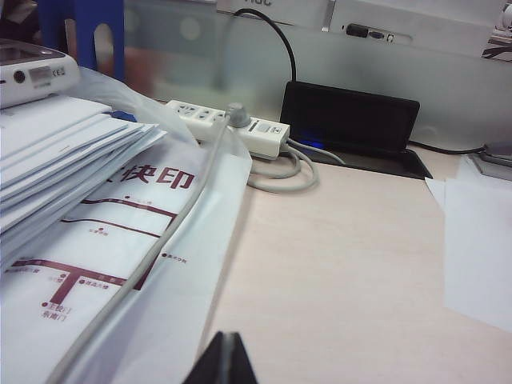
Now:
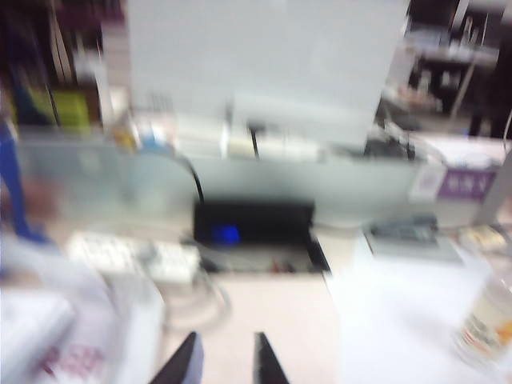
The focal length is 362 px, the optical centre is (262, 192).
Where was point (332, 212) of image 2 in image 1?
[435, 130]
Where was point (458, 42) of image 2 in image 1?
out of view
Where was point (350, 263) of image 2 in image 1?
[455, 176]
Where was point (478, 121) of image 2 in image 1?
out of view
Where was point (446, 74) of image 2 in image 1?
out of view
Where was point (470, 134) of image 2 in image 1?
out of view
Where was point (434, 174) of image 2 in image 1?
out of view
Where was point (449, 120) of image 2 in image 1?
out of view
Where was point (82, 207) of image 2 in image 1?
[175, 88]
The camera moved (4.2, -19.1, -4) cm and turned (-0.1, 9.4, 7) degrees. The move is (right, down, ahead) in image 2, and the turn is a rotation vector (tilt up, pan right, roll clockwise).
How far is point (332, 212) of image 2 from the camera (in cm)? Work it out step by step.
Same point in image 1: (435, 130)
Lens distortion: small
Corrected for the turn = (435, 130) rotated by (0.1, -9.4, -7) degrees = (359, 117)
Parallax in y = 117 - 212 = -95 px
Pixels from centre = 117 - 192 = -75 px
Depth = (focal length × move down - pixels from centre × move ahead) / parallax = (362 × (-19.1) - (-75) × (-4)) / (-95) = (-6914.2 - 300) / (-95) = -7214.2 / (-95) = 75.9 cm
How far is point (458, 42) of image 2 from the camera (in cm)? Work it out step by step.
Same point in image 1: out of view, so can't triangulate
Estimated depth ≈ 480.5 cm
